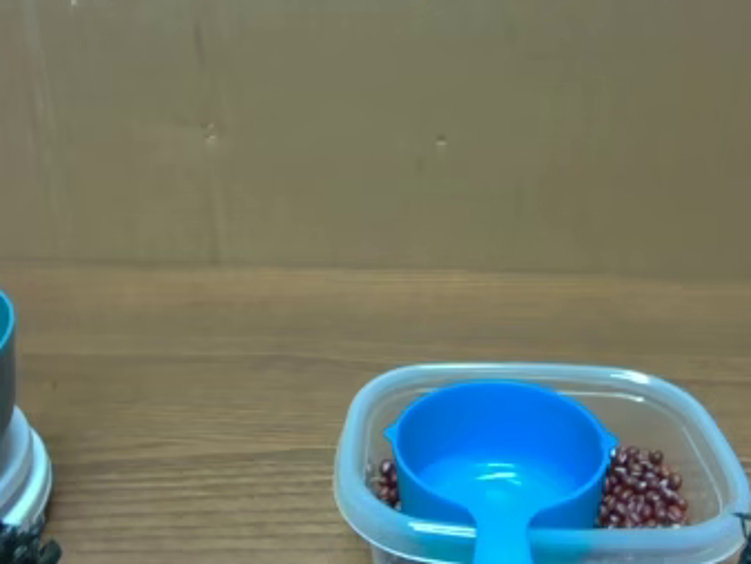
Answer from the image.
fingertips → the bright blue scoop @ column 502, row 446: 254 mm
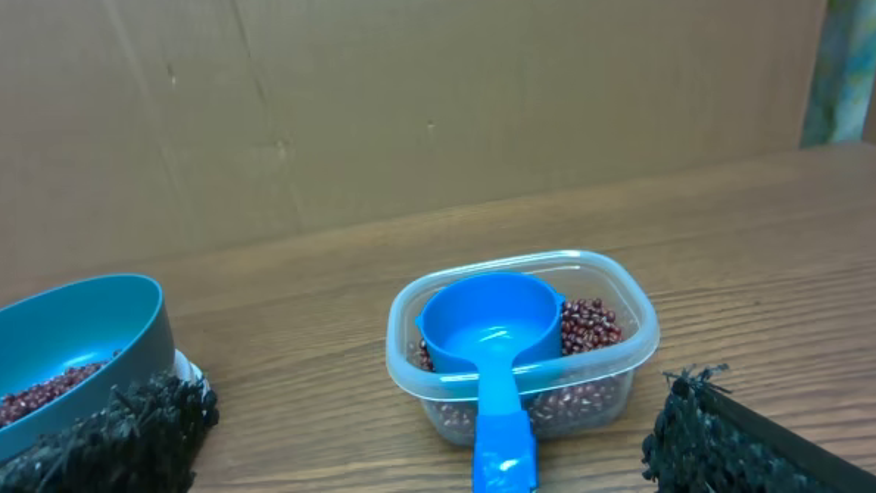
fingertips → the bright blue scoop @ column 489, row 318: 253 mm
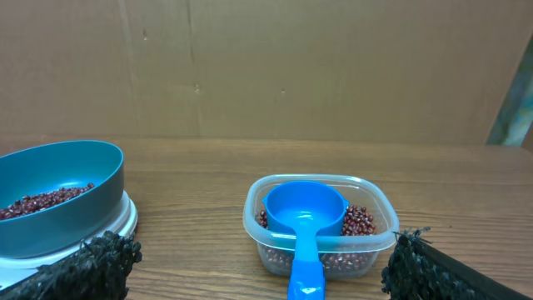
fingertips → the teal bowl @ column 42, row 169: 401 mm
